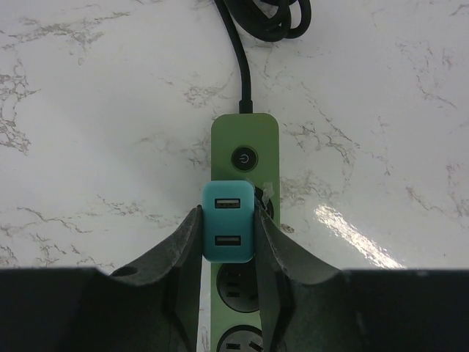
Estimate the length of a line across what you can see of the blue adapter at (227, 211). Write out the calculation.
Real size ≈ 3.9 cm
Edges: (227, 180), (227, 262)
Size in the image = 262 − 180 = 82 px
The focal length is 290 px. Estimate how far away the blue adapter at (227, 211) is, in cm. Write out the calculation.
Depth = focal length × real size / size in the image = 290 × 3.9 / 82 = 13.8 cm
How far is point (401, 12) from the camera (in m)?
0.213
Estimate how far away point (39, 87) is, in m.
0.244
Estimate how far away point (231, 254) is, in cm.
13.6
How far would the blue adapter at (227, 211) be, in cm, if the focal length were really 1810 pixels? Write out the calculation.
Depth = focal length × real size / size in the image = 1810 × 3.9 / 82 = 86.1 cm
